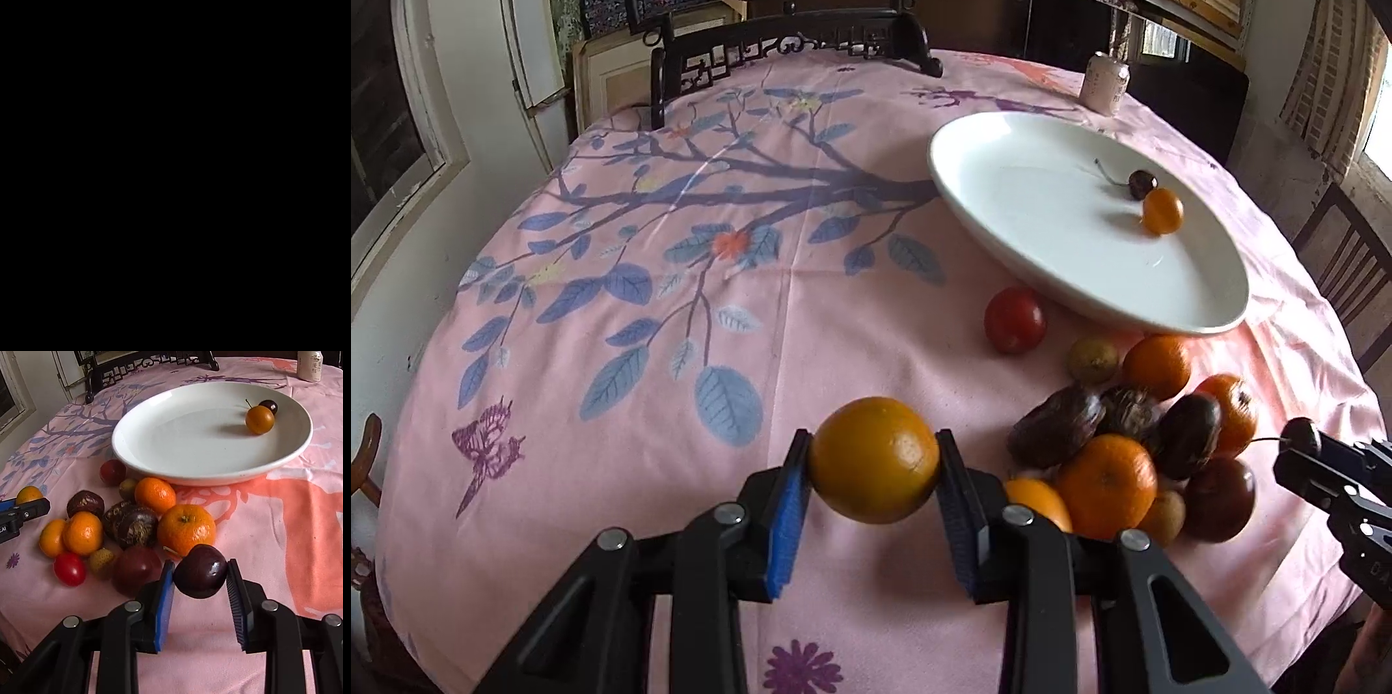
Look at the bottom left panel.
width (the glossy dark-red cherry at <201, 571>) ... 1.2 in.
